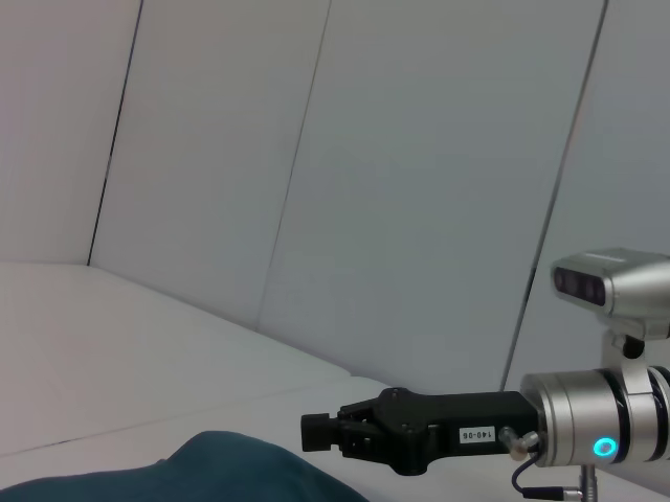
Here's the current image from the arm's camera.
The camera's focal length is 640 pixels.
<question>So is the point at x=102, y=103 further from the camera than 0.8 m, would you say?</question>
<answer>yes</answer>
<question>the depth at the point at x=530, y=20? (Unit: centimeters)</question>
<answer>about 78.4 cm</answer>
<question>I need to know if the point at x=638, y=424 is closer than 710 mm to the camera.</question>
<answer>yes</answer>
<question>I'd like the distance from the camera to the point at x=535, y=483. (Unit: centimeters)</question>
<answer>about 62.8 cm</answer>
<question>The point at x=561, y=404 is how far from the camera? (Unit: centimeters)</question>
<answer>about 42.1 cm</answer>
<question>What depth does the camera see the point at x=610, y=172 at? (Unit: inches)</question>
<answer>about 28.8 in</answer>
